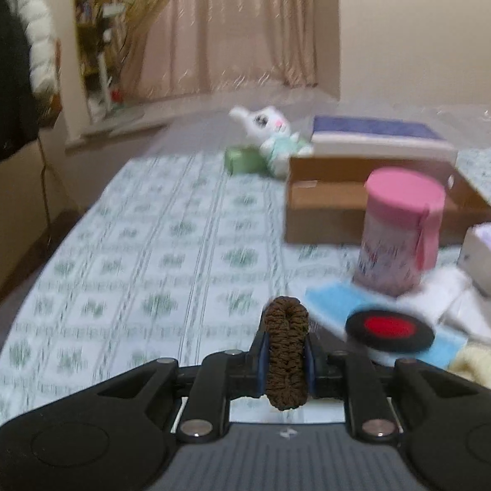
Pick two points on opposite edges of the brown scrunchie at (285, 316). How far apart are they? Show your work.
Real size ≈ 4.8 cm
Edges: (285, 296), (285, 409)
Apparent size = 409 - 296 = 113 px
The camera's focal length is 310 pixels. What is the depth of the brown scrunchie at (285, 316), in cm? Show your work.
Depth = focal length × real size / apparent size = 310 × 4.8 / 113 = 13.2 cm
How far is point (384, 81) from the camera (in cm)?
129.9
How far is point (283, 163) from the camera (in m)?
0.599
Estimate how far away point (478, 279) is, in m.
0.364
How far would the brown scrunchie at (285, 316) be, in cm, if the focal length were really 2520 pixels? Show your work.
Depth = focal length × real size / apparent size = 2520 × 4.8 / 113 = 107.0 cm
